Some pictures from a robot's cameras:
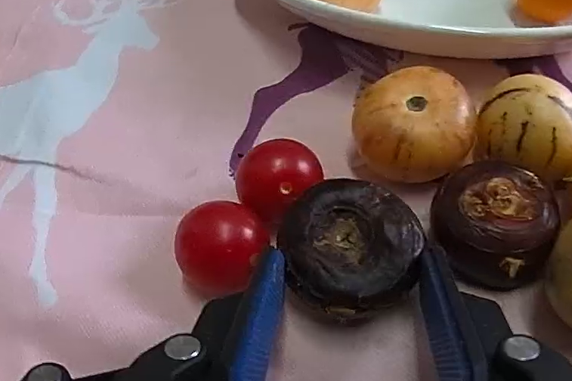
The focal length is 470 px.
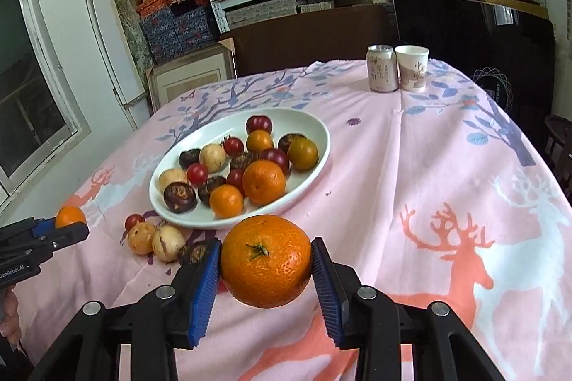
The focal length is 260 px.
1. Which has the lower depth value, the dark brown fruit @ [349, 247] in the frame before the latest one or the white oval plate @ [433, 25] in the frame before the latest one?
It looks like the dark brown fruit is nearer.
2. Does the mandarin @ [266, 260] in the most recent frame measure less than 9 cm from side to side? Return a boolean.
true
